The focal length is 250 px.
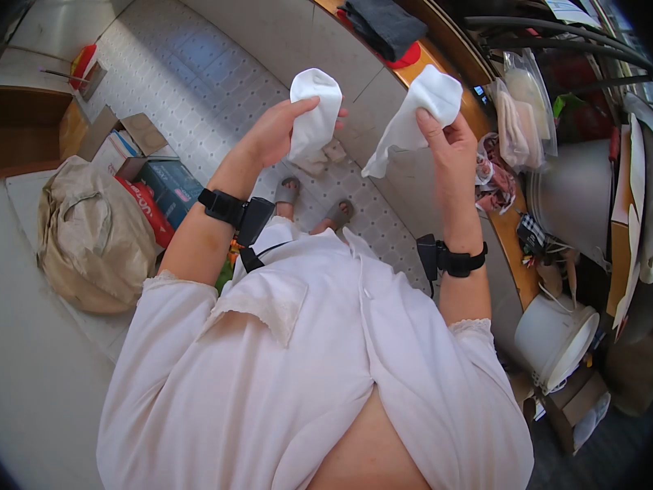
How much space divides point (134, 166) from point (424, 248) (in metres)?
1.144

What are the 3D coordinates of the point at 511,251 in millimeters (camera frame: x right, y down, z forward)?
(473, 16, 514)

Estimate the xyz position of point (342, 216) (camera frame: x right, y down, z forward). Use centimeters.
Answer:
(8.8, -15.5, 134.4)

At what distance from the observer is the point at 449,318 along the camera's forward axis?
348mm

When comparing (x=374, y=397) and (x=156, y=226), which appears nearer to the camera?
(x=374, y=397)

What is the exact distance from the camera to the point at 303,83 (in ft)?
1.078

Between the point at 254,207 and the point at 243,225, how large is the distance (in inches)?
1.16

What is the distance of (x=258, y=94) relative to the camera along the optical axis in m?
1.151

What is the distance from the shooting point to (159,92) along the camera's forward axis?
3.447 feet

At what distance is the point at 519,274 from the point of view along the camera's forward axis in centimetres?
54.1

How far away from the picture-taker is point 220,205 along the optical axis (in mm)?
303

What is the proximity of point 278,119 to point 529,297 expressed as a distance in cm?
82.3

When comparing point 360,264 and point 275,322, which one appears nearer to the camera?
point 275,322

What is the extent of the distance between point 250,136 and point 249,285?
0.655 feet

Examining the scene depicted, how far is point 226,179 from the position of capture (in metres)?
0.307

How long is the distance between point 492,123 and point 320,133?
16.02 inches

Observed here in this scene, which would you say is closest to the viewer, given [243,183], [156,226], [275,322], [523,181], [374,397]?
[374,397]

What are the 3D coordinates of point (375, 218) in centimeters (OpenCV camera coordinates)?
(28.1, -15.1, 140.4)

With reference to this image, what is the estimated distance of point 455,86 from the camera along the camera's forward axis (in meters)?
0.225

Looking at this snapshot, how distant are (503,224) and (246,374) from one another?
1.967 ft

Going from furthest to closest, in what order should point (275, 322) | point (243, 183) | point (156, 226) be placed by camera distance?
1. point (156, 226)
2. point (243, 183)
3. point (275, 322)

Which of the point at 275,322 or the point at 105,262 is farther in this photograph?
the point at 105,262

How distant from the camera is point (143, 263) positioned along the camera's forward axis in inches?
22.35
